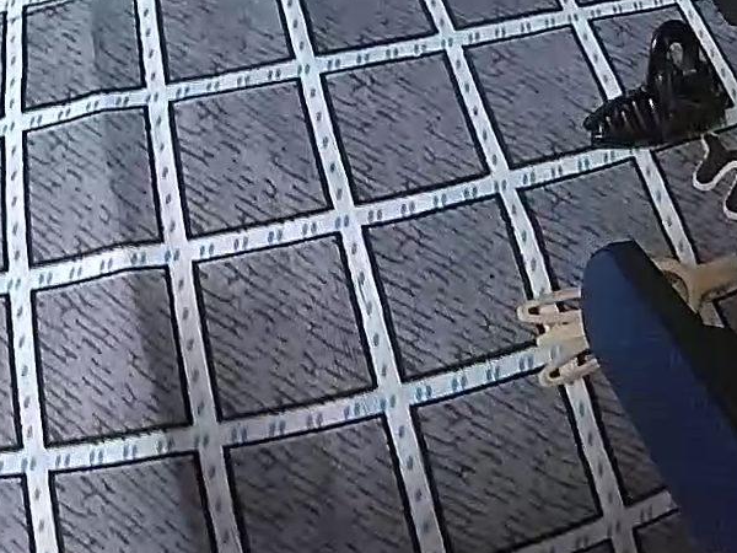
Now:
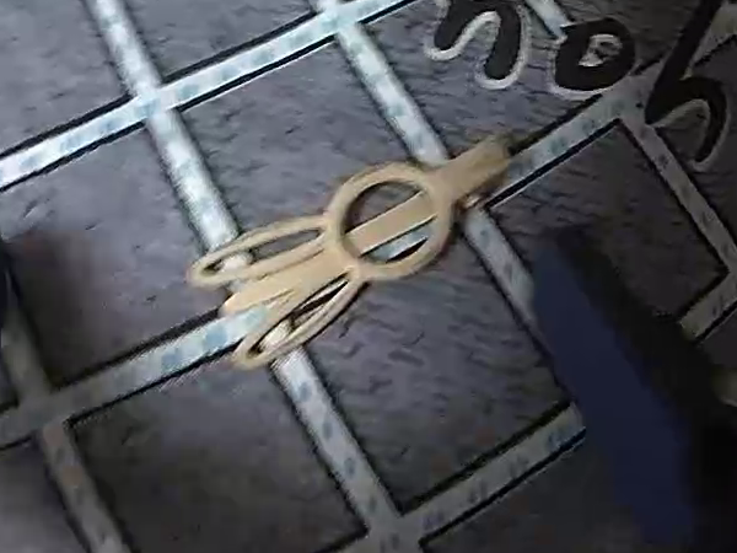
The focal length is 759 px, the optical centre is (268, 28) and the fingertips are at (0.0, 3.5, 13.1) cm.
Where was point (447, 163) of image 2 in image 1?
[698, 266]
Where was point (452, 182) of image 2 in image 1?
[702, 280]
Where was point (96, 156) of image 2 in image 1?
[458, 213]
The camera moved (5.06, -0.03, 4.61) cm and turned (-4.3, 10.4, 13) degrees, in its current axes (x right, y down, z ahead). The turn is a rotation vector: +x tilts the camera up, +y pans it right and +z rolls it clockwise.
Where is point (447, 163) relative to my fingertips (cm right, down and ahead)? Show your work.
Same point in image 1: (698, 266)
Lens distortion: too large to triangulate
Depth by eye ≈ 12.3 cm
Right of the camera = (x - centre x) × depth / focal length = (447 - 268) × 12.3 / 759 = 2.9 cm
Down from the camera = (y - centre y) × depth / focal length = (163 - 28) × 12.3 / 759 = 2.2 cm
Offset = (right, down, depth) - fingertips = (2.9, 2.2, 12.3) - (0.0, 3.5, 13.1) = (2.9, -1.3, -0.8) cm
Would the fingertips close on that exact spot? maybe
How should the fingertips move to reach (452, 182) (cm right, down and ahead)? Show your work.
Same point in image 1: (702, 280)
Lens distortion: too large to triangulate
Depth by eye ≈ 12.2 cm
Right of the camera ≈ 3.1 cm
Down from the camera ≈ 2.6 cm
Offset = (right, down, depth) - fingertips = (3.1, 2.6, 12.2) - (0.0, 3.5, 13.1) = (3.1, -0.9, -0.9) cm
Would the fingertips close on that exact spot? maybe
